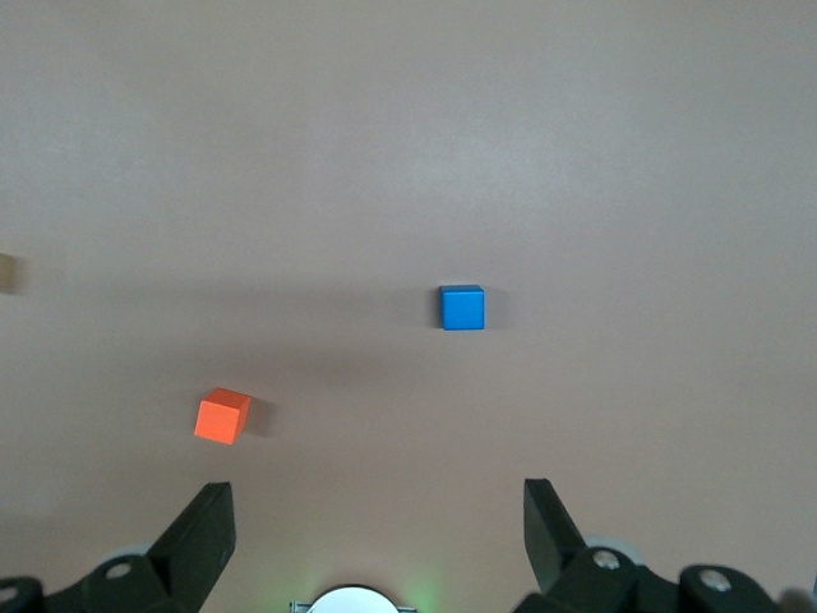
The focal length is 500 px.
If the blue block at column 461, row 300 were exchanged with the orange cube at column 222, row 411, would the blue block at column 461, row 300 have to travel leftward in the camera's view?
yes

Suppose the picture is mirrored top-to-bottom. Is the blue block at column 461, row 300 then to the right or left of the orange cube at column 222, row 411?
right

